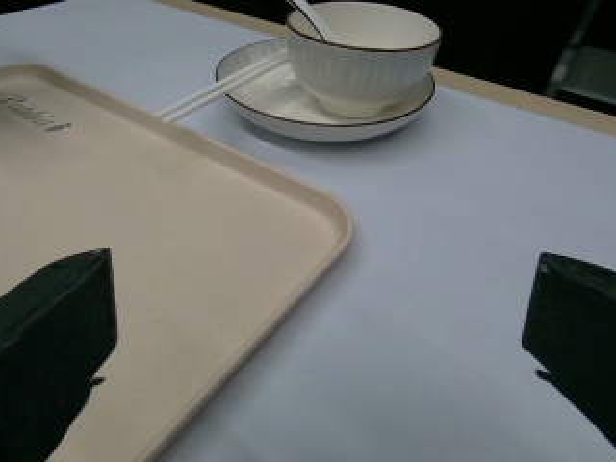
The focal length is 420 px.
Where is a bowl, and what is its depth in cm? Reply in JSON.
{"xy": [360, 72], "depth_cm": 28.6}
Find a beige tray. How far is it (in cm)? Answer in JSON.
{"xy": [29, 174], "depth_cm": 28.6}
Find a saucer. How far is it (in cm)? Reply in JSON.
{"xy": [272, 101], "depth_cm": 35.7}
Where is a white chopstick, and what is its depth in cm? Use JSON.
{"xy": [255, 70], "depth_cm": 34.1}
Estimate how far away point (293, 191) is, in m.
0.267
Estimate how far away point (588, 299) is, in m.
0.072
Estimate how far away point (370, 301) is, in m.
0.216
